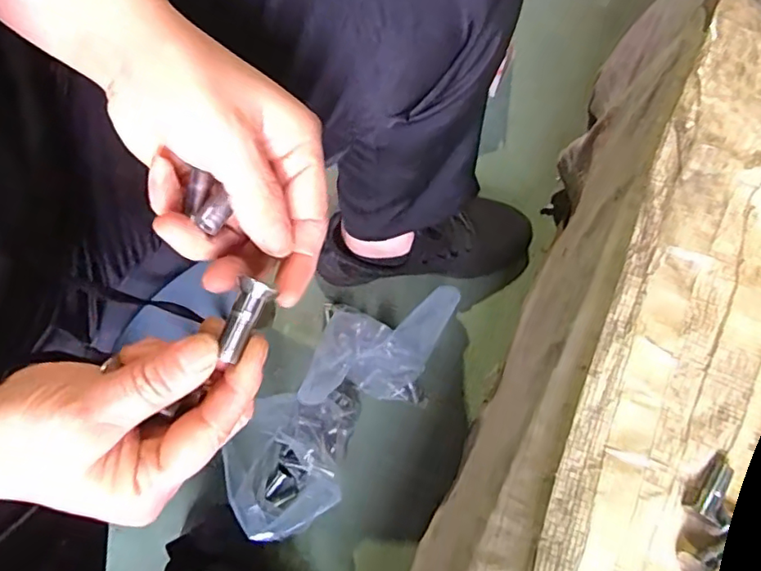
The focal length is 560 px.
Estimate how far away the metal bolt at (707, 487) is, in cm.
32.8
